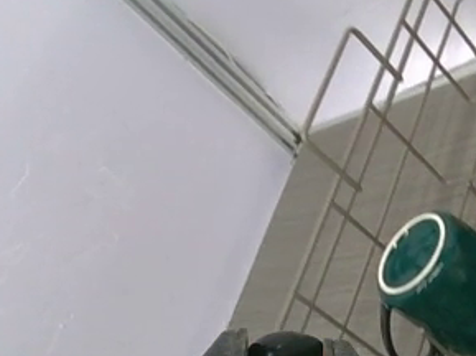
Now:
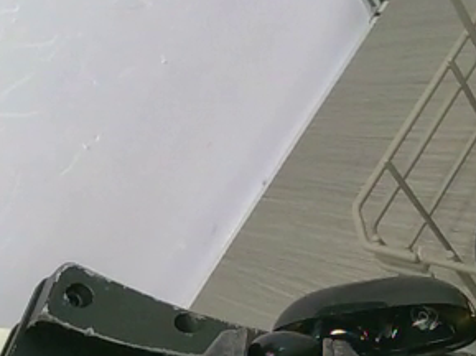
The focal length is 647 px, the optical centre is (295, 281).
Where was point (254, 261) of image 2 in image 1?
out of view
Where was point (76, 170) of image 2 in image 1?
[57, 348]
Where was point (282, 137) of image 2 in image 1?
[236, 277]
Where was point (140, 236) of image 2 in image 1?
out of view
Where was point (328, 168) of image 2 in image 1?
[275, 298]
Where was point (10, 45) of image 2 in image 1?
out of view
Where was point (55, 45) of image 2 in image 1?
[22, 248]
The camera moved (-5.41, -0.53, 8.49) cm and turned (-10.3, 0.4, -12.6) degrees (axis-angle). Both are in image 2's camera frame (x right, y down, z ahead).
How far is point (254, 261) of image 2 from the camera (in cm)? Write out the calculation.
In image 1: out of view, so can't triangulate
Estimated depth ≈ 68.1 cm
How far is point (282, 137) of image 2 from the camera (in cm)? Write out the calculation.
In image 1: (236, 277)
Lens distortion: small
Without the rotation = (236, 277) rotated by (10.3, -0.4, 12.6) degrees = (246, 147)
Parallax in x = 246 - 282 = -36 px
Pixels from centre = 246 - 295 = -49 px
Depth = (focal length * move right - pixels from centre * move ahead) / parallax = (647 * (-5.41) - (-49) * 8.49) / (-36) = (-3500.27 - (-416.01)) / (-36) = -3084.26 / (-36) = 85.7 cm
